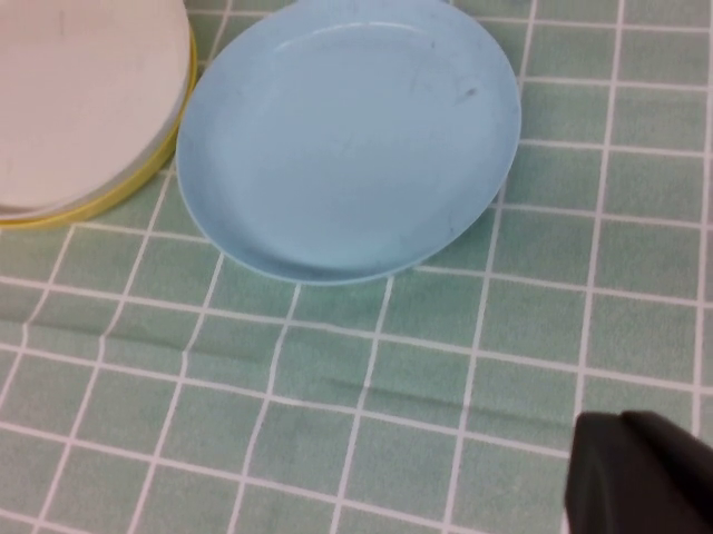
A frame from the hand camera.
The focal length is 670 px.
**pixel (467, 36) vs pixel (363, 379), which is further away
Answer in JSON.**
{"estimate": "pixel (467, 36)"}

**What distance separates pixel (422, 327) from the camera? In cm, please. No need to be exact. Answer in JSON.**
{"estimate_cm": 34}

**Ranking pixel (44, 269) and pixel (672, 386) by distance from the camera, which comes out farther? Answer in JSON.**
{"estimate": "pixel (44, 269)"}

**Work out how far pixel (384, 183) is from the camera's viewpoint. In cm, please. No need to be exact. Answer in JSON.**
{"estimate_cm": 38}

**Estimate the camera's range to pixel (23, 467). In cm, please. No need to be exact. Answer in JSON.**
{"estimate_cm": 36}

